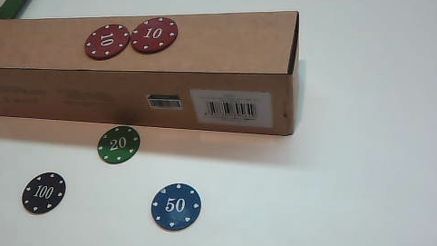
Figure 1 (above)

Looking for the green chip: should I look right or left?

Left.

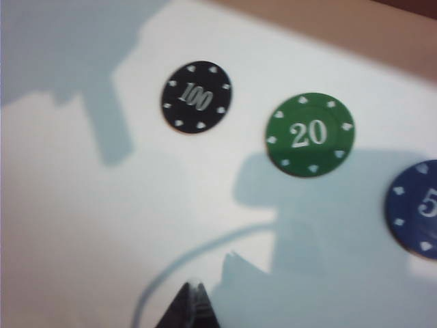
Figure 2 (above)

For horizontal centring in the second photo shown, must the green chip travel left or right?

Left.

